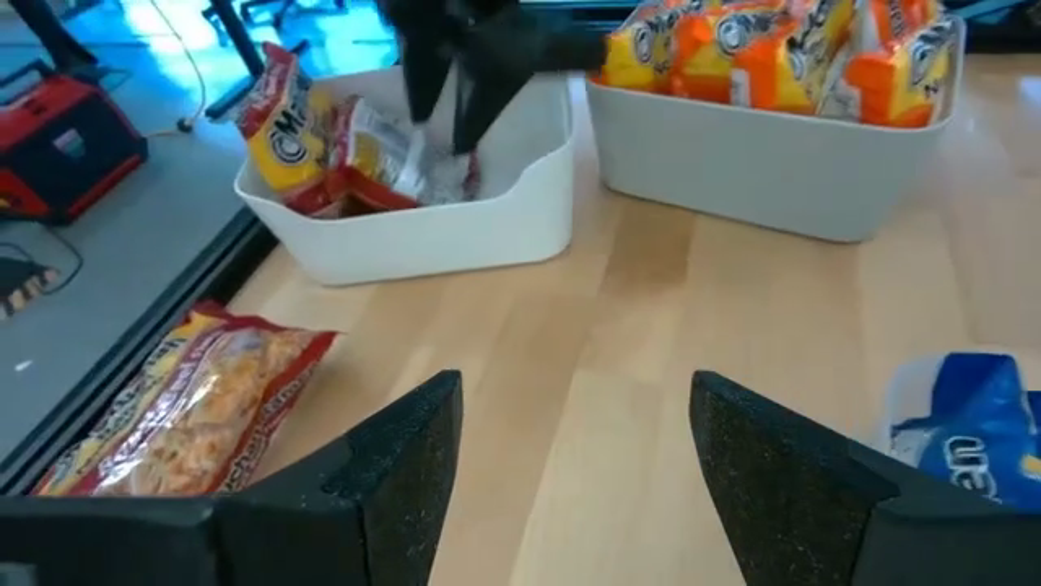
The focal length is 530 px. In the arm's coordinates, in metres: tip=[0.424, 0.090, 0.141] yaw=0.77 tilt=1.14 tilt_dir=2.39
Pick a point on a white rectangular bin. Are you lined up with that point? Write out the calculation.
White rectangular bin: pixel (487, 220)
Where the gripper would land if lowered vertically: below the image
Offset right in the image ≈ -0.042 m
Offset up in the image ≈ 0.183 m
Image right, in the arm's axes = (cos(yaw), sin(yaw)) = (cos(0.77), sin(0.77)) = (0.718, 0.696)
Image up, in the arm's axes = (-sin(yaw), cos(yaw)) = (-0.696, 0.718)
Move = offset right × image right + offset up × image up = -0.042 × (0.718, 0.696) + 0.183 × (-0.696, 0.718) = (-0.158, 0.102) m
New position = tip + move = (0.424, 0.090) + (-0.158, 0.102) = (0.266, 0.192) m
Length of the move = √((-0.158)² + 0.102²) = 0.188 m
Lined up (within 0.02 m)? 0.188 ≥ 0.02, so no
